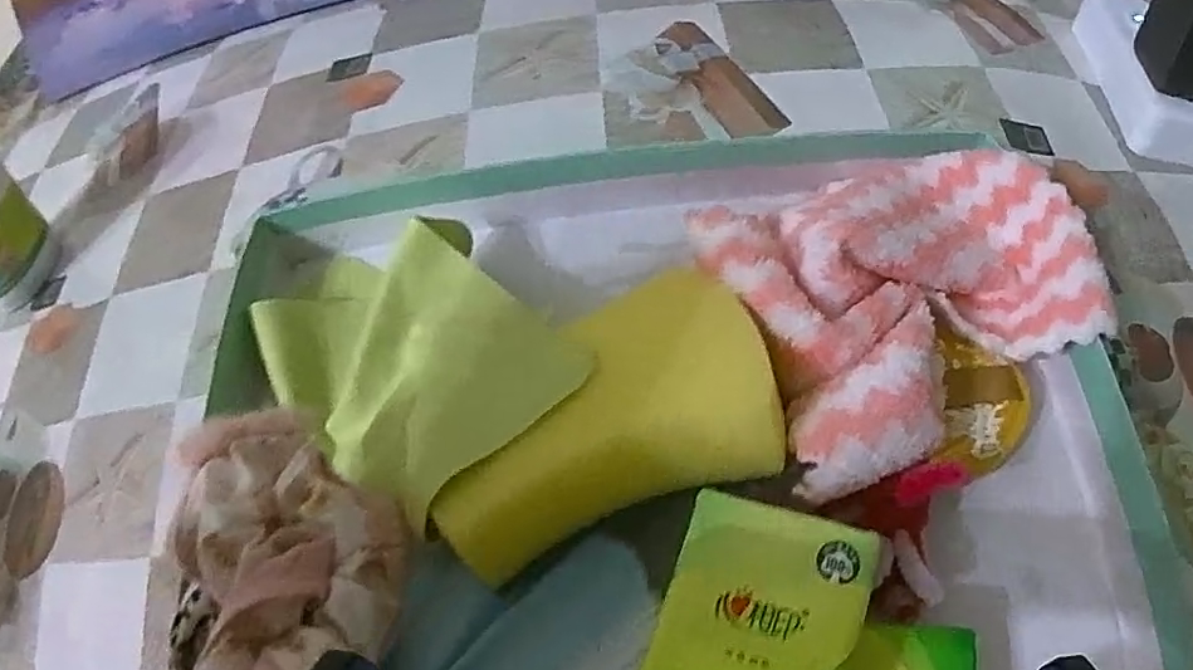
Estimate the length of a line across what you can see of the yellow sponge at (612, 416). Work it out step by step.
Physical size: about 8.7 cm
Edges: (447, 483), (766, 354)
Size in pixels = sqrt((766 - 447)^2 + (483 - 354)^2) = 344 px
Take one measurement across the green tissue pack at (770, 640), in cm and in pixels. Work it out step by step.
Physical size: about 4.4 cm
Edges: (661, 610), (849, 663)
Size in pixels = sqrt((849 - 661)^2 + (663 - 610)^2) = 195 px
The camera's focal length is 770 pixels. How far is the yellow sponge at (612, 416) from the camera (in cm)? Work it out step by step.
Depth = focal length * physical size / size in pixels = 770 * 8.7 / 344 = 19.5 cm
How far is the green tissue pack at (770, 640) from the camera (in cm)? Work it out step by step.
Depth = focal length * physical size / size in pixels = 770 * 4.4 / 195 = 17.4 cm
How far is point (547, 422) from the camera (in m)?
0.19
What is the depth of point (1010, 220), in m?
0.25
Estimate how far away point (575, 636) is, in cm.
19.5
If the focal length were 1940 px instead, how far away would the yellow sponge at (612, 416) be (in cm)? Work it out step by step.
Depth = focal length * physical size / size in pixels = 1940 * 8.7 / 344 = 49.1 cm
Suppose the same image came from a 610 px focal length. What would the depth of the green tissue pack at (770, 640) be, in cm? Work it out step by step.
Depth = focal length * physical size / size in pixels = 610 * 4.4 / 195 = 13.8 cm
